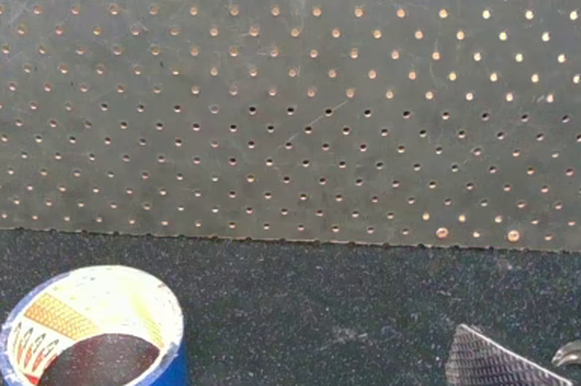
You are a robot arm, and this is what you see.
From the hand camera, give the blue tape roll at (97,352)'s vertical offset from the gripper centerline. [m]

Down: 0.151 meters.

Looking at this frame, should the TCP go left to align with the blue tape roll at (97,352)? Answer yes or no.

Yes.

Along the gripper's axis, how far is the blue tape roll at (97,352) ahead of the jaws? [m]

0.135 meters.

